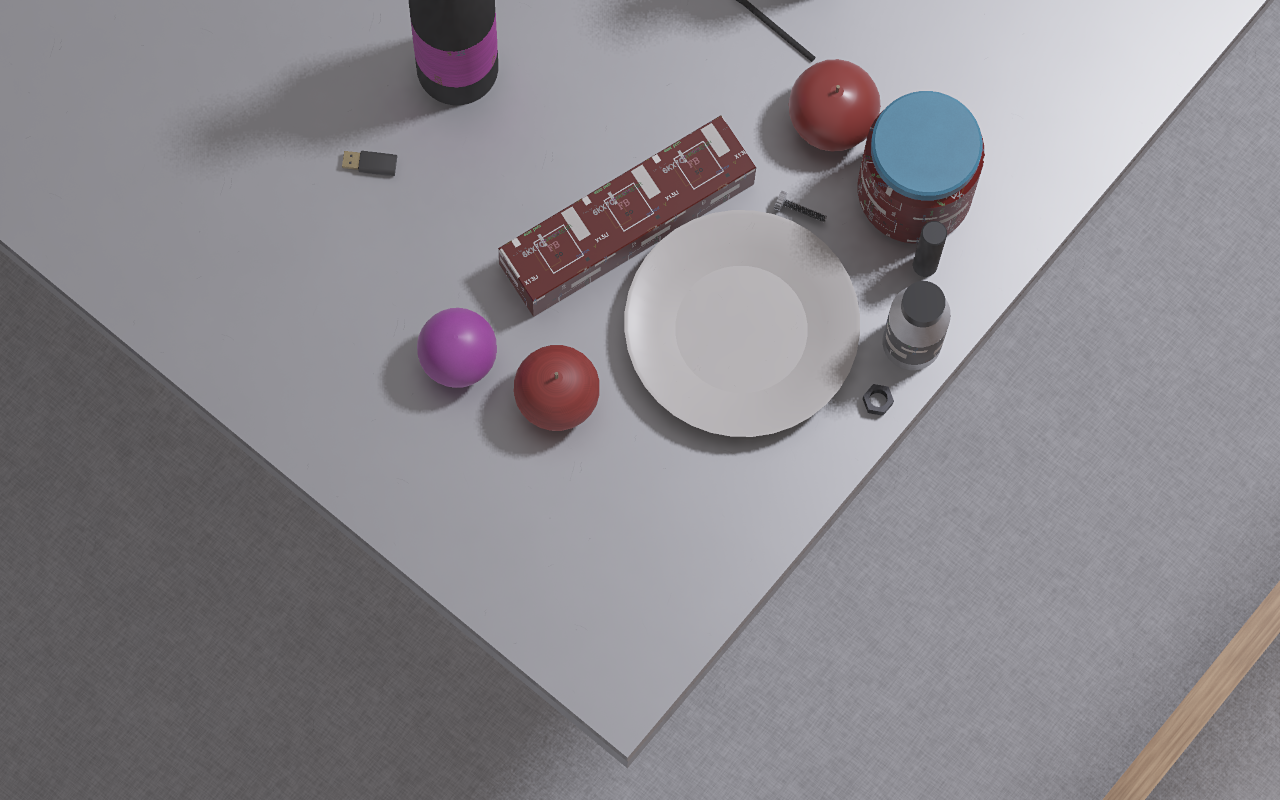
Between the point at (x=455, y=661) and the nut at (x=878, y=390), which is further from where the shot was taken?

the point at (x=455, y=661)

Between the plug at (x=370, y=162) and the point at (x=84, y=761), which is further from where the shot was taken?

the point at (x=84, y=761)

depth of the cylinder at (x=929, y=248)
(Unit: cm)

around 283 cm

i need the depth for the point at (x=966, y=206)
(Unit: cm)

around 286 cm

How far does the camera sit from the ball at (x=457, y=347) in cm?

around 282 cm

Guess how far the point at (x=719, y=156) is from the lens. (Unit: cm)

around 287 cm

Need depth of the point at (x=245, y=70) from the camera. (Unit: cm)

around 293 cm

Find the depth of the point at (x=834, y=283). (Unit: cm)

around 288 cm

